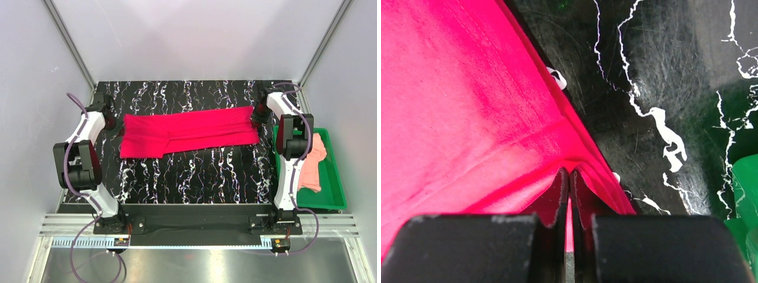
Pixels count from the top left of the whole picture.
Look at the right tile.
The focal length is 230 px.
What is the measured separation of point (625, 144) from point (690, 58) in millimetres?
59

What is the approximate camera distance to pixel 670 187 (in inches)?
6.44

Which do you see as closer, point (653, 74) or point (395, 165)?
point (653, 74)

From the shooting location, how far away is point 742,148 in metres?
0.14

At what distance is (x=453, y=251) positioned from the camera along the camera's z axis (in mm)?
31

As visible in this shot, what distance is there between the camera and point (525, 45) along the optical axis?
115 mm

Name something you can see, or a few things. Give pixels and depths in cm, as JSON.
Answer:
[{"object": "red cloth", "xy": [470, 106], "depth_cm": 14.4}]

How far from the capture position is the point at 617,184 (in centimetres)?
16.5

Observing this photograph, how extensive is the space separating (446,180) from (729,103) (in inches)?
8.28

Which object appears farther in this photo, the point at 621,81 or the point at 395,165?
the point at 395,165

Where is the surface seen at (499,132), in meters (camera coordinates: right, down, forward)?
(-0.048, -0.007, 0.153)

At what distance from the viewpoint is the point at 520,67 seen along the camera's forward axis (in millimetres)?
123

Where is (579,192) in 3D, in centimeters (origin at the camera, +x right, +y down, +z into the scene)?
(0.3, 2.1, 10.2)

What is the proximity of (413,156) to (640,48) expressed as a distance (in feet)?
0.60

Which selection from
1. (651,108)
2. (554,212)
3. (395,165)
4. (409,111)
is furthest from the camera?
(395,165)

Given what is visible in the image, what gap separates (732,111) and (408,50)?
0.599 feet

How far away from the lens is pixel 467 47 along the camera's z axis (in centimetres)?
12.1

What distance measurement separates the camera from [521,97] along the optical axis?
0.14 metres
